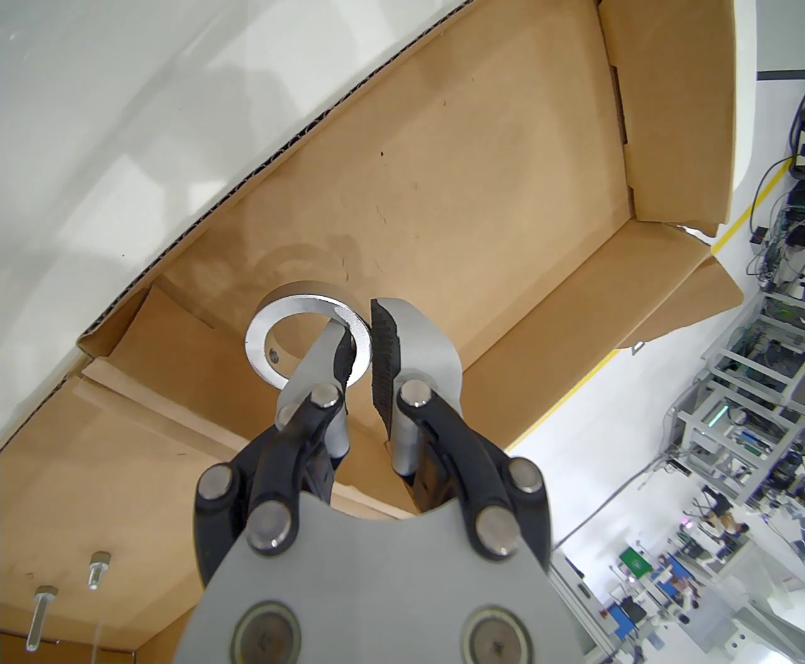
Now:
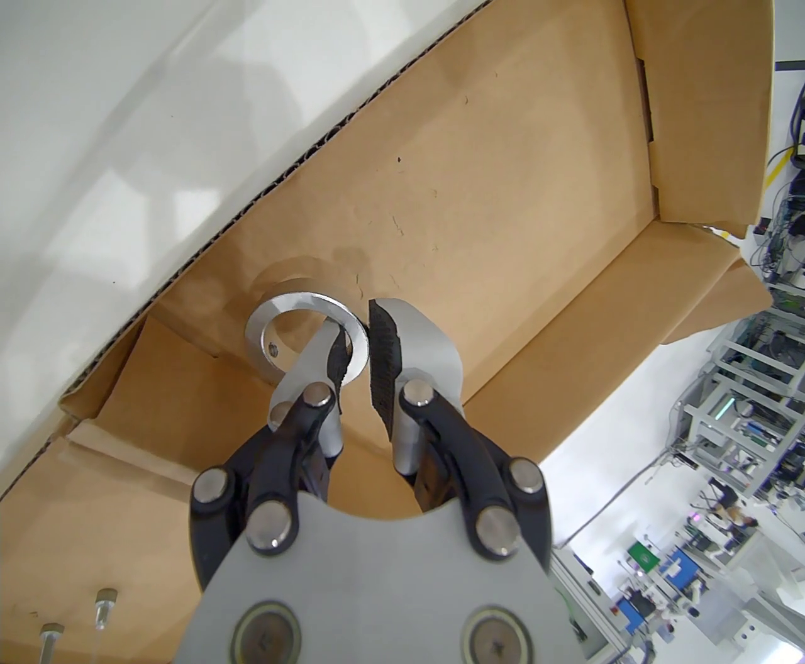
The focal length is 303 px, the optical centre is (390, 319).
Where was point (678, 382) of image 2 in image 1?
[673, 389]
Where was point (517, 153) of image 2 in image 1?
[494, 152]
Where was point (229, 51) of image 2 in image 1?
[232, 54]
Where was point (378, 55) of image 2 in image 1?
[365, 60]
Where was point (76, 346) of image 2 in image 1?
[87, 313]
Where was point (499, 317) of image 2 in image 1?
[479, 306]
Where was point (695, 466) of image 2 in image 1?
[688, 473]
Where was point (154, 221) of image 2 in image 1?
[161, 201]
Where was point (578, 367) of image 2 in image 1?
[553, 354]
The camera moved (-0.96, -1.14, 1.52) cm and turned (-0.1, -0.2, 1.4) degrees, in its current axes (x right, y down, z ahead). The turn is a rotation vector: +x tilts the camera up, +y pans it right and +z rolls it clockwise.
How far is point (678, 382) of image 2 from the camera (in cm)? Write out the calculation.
In image 1: (673, 389)
Lens distortion: too large to triangulate
Depth: about 229.6 cm
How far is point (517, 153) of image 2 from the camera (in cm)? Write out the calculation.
In image 1: (494, 152)
Lens distortion: small
Corrected for the turn = (494, 152) rotated by (0.1, 0.2, -1.4) degrees = (491, 149)
Parallax in x = 491 - 517 = -26 px
Pixels from centre = 491 - 390 = 101 px
Depth = (focal length * move right - pixels from centre * move ahead) / parallax = (303 * (-0.96) - 101 * 1.52) / (-26) = (-290.88 - 153.52) / (-26) = -444.4 / (-26) = 17.1 cm
